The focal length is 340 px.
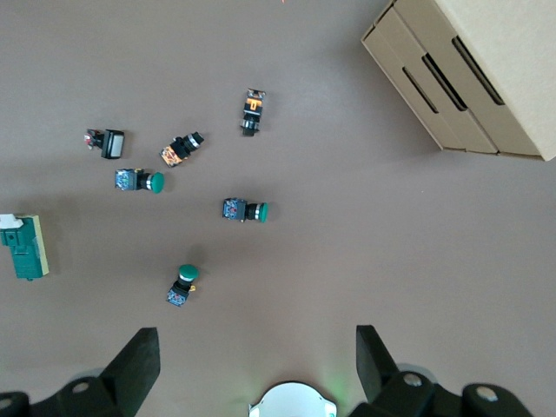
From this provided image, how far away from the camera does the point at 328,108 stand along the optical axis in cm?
59.1

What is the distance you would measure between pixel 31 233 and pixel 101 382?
661 mm

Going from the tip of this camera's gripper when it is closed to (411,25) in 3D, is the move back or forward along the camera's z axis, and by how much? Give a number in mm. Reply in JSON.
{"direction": "forward", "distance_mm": 231}

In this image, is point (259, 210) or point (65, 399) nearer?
point (65, 399)

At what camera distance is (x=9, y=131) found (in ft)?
2.00

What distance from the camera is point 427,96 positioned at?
497 mm

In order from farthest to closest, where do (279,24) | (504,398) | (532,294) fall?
(532,294) > (279,24) > (504,398)

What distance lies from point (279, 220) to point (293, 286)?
0.14 m

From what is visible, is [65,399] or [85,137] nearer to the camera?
[65,399]

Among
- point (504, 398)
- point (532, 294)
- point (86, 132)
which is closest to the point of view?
point (504, 398)

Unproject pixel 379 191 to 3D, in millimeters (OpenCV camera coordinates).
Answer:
(183, -34, 622)

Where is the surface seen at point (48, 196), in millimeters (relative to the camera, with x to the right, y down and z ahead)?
(-442, -25, 635)

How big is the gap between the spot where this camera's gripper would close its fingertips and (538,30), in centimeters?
39.4

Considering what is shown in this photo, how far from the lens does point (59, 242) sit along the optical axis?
2.151 feet

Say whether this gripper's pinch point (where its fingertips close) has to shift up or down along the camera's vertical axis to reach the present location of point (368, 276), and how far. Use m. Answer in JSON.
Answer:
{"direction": "down", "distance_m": 0.072}

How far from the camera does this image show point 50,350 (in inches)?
27.95

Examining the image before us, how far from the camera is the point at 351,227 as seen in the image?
0.64m

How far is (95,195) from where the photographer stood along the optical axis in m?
0.63

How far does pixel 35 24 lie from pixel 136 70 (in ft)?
0.60

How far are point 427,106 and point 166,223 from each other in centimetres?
50.1

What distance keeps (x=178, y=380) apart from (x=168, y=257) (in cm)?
28.3

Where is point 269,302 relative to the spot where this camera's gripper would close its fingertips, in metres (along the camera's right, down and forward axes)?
(-0.010, 0.127, 0.513)

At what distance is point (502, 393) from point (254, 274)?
1.923 feet

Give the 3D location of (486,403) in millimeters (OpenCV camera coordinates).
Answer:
(56, 53, 90)

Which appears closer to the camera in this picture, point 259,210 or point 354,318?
point 259,210

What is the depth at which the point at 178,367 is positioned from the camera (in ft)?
2.34

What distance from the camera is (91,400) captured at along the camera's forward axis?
0.318 feet
